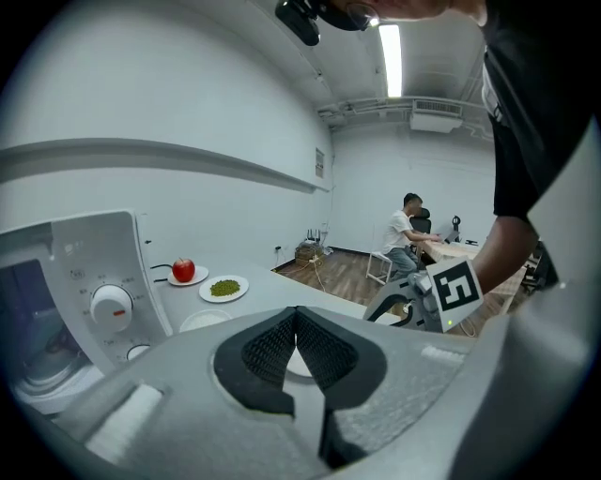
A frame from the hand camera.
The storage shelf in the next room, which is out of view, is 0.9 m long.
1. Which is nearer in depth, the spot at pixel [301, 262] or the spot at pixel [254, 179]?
The spot at pixel [254, 179].
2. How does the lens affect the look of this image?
It gives a wide fisheye view with curved distortion and dark corners.
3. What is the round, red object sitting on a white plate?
An apple
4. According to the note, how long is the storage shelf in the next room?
The storage shelf is 0.9 m long.
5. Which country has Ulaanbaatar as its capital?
Mongolia
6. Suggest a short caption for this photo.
Gripper view of a white-walled workspace
